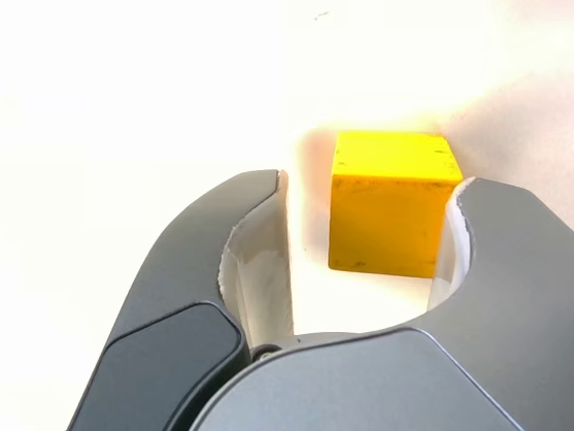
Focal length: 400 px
How far does the camera sit from the spot at (288, 79), in cm?
15.0 centimeters.
What distance is there between the spot at (42, 311) and the spot at (386, 145), in cm?
24.6 centimeters.
How far is the spot at (120, 138) from where the picture was taken, in cm?
17.7 centimeters.
please estimate depth for the spot at (279, 108)
[cm]
15.7 centimeters.
does the spot at (42, 311) exceed 60 centimeters in distance from the camera
Nope.
What depth does the camera see the spot at (378, 364) at, in cm?
5.7 centimeters.
